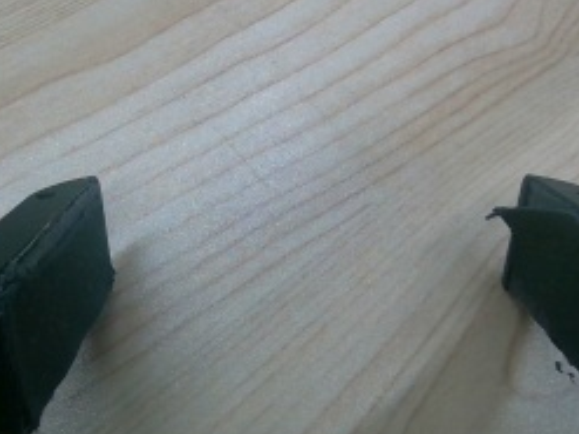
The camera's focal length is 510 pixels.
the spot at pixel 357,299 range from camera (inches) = 4.0
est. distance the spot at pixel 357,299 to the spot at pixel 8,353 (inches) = 2.5
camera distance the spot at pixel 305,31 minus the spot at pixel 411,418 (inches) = 1.4
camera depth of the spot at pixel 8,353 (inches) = 2.4
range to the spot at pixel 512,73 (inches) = 5.0
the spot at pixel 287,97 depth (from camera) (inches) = 4.7
